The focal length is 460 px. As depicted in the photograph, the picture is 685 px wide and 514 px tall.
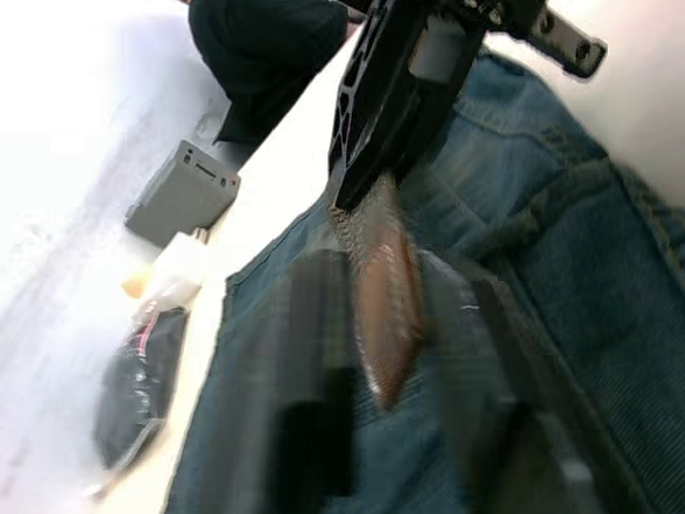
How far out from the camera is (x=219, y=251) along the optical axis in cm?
66.3

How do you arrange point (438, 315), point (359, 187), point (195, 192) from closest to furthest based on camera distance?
point (438, 315)
point (359, 187)
point (195, 192)

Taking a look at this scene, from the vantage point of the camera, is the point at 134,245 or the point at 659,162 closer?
the point at 659,162

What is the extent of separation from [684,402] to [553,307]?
50 millimetres

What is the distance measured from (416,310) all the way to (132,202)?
80.4 centimetres

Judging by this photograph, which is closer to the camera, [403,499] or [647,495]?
[647,495]

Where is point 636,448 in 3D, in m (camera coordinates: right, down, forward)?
(0.082, 0.053, 0.125)

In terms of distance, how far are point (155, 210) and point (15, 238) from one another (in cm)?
19.3

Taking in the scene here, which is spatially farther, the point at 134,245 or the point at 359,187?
the point at 134,245

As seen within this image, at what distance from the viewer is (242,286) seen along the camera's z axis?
1.607ft

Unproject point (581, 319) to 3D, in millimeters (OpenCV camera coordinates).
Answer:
(81, 21, 153)

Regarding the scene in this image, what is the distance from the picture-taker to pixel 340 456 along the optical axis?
2.58 inches

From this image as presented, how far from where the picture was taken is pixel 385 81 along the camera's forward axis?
15.6cm

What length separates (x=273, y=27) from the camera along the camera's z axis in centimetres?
87.7

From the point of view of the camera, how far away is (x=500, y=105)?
0.27 meters

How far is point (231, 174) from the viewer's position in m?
0.75

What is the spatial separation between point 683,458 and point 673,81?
164 mm

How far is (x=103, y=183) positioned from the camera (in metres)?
0.78

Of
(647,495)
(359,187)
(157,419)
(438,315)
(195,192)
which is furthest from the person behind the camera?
(195,192)

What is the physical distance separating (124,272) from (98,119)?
12.78 inches

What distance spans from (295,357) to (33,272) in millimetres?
694

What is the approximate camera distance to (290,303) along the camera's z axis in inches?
2.83

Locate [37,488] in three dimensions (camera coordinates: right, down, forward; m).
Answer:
(-0.326, 0.248, 0.489)
